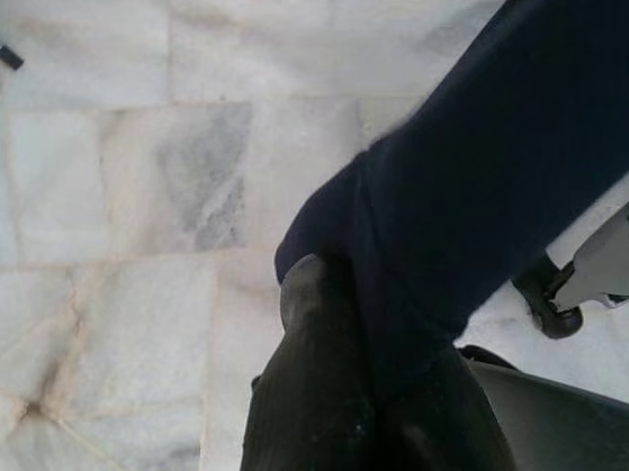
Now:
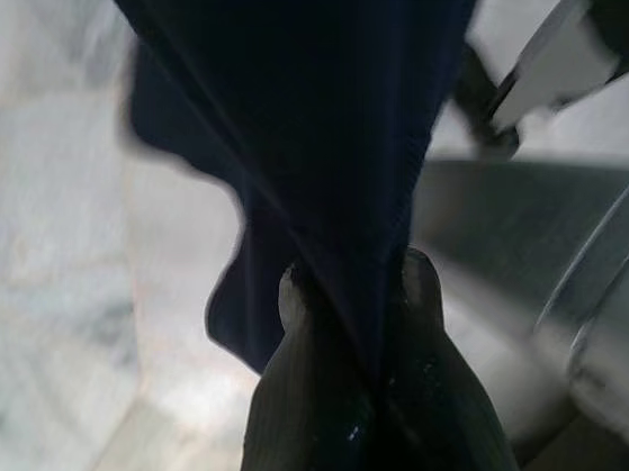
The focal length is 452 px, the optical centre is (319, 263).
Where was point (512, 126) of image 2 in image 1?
[574, 307]
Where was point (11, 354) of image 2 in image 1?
out of view
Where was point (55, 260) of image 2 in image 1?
[139, 396]
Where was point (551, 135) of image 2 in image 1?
[612, 321]
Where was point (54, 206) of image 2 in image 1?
[148, 347]
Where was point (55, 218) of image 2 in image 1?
[147, 358]
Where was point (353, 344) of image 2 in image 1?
on the gripper
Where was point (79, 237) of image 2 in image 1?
[163, 377]
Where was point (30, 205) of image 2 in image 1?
[129, 344]
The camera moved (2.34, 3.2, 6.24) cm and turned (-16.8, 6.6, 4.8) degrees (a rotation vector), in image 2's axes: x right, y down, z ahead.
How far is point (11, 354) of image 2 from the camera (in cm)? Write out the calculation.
In image 1: out of view, so can't triangulate
Depth by eye: about 64.5 cm
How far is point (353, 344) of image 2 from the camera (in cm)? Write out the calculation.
In image 1: it moves with the camera, so can't triangulate
Depth by eye: about 6.4 cm
